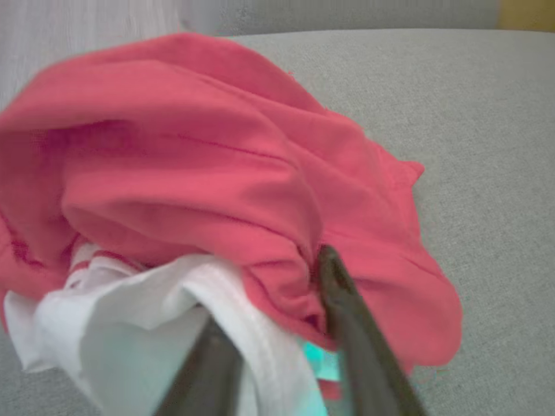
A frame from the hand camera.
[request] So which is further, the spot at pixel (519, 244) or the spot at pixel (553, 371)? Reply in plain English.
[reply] The spot at pixel (519, 244), by depth.
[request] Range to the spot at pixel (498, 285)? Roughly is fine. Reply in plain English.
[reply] It's roughly 261 millimetres from the lens.
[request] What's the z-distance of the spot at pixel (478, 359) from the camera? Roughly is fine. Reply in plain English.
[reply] The depth is 225 millimetres.
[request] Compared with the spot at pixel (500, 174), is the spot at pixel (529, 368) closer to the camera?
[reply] yes
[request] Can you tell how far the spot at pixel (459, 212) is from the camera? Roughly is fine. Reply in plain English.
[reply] That's 290 millimetres.
